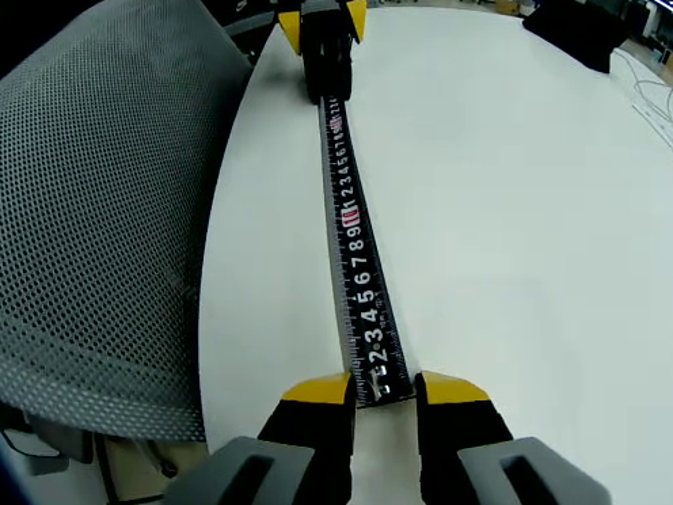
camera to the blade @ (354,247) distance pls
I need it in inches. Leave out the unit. 6.2
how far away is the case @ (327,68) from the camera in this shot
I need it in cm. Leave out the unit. 22.0
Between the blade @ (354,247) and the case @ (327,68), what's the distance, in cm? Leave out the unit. 17.3
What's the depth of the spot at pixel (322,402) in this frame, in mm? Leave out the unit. 81
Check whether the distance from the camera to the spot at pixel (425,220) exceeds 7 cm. yes
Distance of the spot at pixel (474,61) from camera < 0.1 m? no
